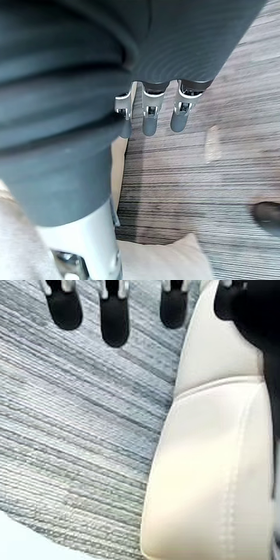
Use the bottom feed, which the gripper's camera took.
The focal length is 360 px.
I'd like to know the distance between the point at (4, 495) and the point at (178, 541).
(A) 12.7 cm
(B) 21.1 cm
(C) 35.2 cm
(B) 21.1 cm
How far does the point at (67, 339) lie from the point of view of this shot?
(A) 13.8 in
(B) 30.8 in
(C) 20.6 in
(C) 20.6 in
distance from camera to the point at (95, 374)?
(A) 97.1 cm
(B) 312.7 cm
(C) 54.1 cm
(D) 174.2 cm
(C) 54.1 cm
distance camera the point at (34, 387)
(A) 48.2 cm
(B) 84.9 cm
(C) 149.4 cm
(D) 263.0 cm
(A) 48.2 cm
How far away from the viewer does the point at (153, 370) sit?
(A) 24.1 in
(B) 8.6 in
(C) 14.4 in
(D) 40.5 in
(A) 24.1 in
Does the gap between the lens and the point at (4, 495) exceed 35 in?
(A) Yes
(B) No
(B) No
